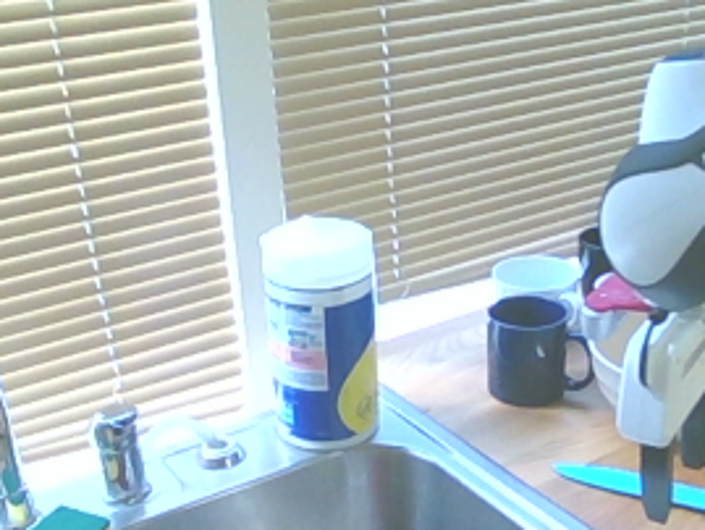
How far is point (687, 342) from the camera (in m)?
0.717
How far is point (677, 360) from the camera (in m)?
0.703
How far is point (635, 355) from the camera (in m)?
0.692
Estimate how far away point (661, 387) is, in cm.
69.6
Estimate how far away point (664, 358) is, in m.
0.694
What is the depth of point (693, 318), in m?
0.730
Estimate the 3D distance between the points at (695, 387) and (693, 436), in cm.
11.1
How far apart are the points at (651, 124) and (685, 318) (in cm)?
13.8
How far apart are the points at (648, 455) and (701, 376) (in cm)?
6.9
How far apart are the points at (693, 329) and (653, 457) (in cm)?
10.4
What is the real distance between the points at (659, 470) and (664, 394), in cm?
9.7
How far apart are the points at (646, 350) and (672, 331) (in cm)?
3.5
